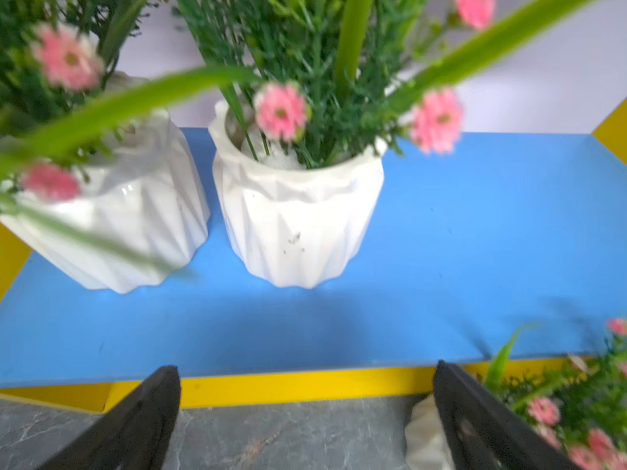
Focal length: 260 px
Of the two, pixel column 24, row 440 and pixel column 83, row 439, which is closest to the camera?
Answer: Pixel column 83, row 439 is closest.
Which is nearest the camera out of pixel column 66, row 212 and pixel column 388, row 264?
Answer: That would be pixel column 66, row 212.
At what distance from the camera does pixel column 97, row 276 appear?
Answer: About 0.133 meters.
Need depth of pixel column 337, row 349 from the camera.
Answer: 0.146 meters.
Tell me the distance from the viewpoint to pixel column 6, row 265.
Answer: It's about 0.144 meters away.
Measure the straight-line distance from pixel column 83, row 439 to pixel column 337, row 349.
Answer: I'd say 0.110 meters.
